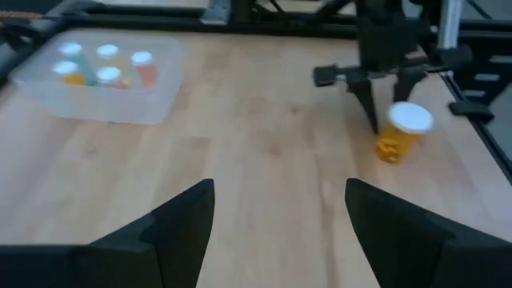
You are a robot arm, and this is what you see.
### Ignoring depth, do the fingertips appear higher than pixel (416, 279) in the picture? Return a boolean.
True

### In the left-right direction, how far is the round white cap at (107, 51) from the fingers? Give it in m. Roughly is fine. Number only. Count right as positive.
-0.23

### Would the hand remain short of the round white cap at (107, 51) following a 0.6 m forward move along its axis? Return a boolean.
False

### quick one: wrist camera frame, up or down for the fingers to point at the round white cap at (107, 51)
up

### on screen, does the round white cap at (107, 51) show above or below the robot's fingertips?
Above

